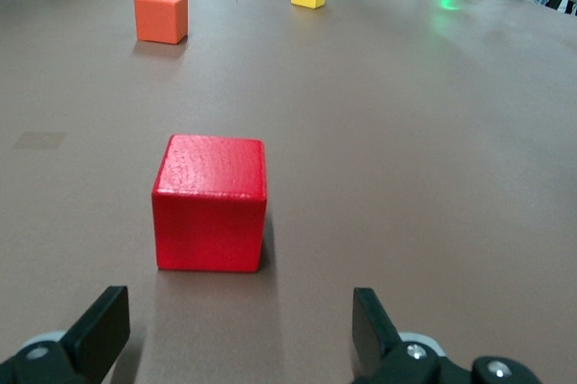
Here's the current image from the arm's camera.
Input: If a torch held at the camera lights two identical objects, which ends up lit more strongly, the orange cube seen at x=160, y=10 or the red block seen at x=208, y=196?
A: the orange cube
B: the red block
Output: B: the red block
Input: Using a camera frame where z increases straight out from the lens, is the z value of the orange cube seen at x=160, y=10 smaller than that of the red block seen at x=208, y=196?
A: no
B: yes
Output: A: no
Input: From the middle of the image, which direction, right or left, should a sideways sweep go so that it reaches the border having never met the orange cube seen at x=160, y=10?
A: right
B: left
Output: A: right
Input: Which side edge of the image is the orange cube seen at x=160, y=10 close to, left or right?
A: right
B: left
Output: B: left
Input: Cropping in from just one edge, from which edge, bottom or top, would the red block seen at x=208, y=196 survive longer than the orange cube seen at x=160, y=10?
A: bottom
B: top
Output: B: top
